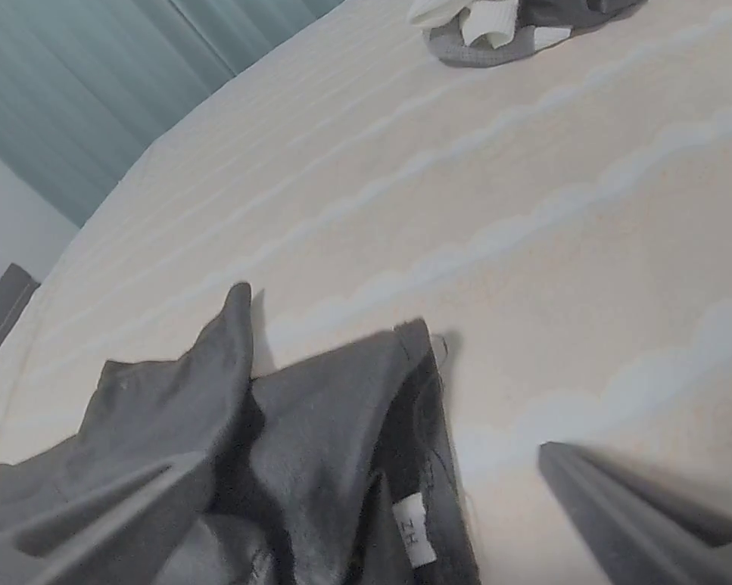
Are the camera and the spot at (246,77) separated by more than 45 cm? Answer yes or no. Yes.
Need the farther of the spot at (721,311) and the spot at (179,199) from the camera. The spot at (179,199).
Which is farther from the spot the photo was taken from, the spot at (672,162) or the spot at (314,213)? The spot at (314,213).
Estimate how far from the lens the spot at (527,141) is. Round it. 18 cm.
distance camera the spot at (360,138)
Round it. 28 cm.
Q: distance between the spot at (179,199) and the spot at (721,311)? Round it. 55 cm.
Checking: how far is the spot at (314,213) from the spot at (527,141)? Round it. 14 cm.
